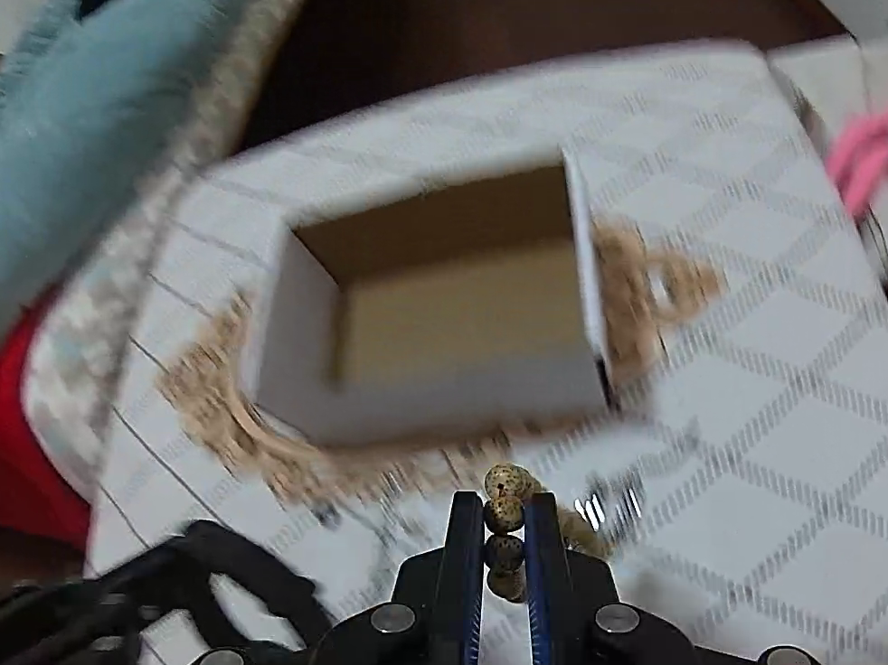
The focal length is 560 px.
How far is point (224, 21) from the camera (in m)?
0.610
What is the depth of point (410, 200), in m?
0.310
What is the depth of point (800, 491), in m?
0.242
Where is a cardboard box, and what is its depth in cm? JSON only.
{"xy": [439, 313], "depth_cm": 33.9}
